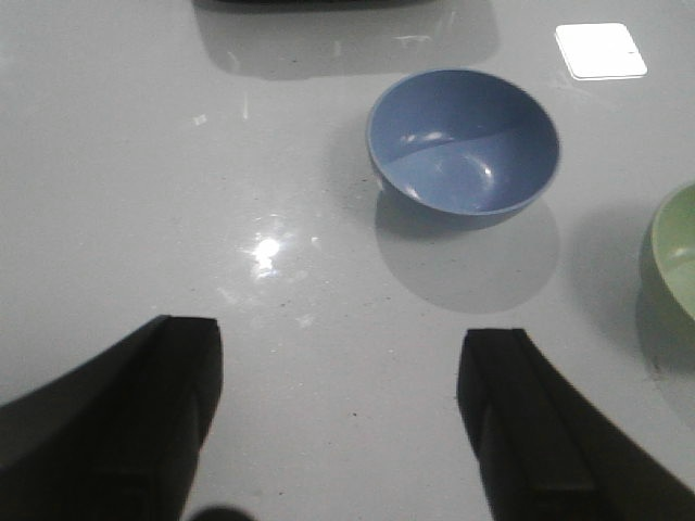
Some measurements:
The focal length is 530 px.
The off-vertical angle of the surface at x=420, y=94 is 20°.
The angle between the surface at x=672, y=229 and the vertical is 25°.
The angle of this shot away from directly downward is 30°.
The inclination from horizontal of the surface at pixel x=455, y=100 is 64°.
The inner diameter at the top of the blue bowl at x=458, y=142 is 5.0 inches.
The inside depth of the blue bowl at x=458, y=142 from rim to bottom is 2.0 inches.
